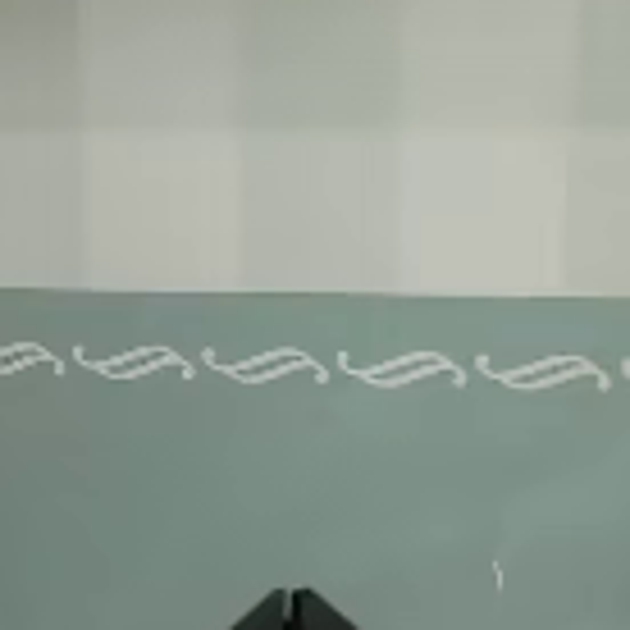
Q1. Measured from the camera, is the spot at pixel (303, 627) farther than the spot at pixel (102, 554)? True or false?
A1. false

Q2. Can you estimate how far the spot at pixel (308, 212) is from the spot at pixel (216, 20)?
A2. 0.055m

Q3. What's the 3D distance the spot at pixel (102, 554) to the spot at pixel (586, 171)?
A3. 0.171m

